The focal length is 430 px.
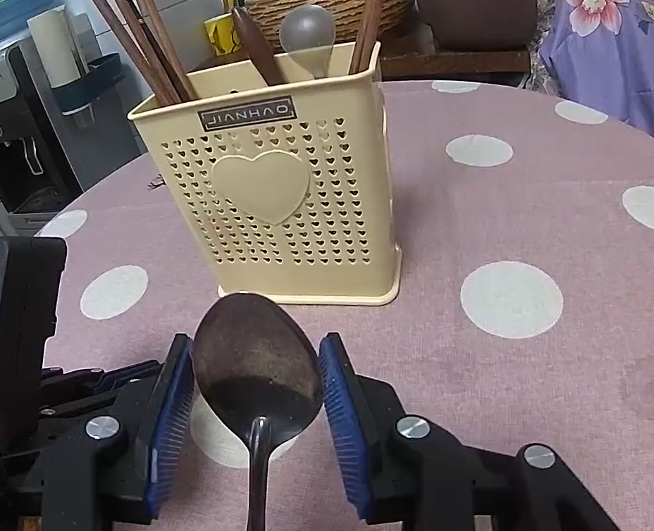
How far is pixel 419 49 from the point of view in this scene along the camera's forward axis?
733 mm

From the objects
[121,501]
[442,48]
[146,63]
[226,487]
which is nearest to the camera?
[121,501]

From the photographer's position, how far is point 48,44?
0.65m

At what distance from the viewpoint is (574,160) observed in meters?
0.37

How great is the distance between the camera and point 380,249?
0.26 m

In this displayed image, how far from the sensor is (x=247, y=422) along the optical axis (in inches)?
4.31

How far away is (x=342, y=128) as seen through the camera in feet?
0.67

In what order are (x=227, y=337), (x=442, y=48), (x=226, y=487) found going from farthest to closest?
(x=442, y=48), (x=226, y=487), (x=227, y=337)

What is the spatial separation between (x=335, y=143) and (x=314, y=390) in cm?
13.7

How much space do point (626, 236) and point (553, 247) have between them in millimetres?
70

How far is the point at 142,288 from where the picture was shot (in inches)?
13.67

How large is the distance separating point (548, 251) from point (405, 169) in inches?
6.70

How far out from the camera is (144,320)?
0.32 m

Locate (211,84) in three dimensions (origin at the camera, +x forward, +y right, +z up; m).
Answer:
(0.266, -0.075, 0.121)

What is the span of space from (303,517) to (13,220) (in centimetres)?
115.4

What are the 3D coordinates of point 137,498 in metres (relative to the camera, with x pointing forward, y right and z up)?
(0.061, -0.031, -0.041)

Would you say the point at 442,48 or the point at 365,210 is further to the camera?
the point at 442,48

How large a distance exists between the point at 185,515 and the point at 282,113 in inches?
8.48

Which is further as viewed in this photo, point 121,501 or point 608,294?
point 608,294

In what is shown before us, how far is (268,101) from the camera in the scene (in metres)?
0.20

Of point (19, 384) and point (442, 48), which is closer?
point (19, 384)

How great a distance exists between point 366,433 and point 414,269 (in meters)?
0.24

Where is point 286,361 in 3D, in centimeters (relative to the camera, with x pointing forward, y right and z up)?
(11.0, -1.0, -2.5)
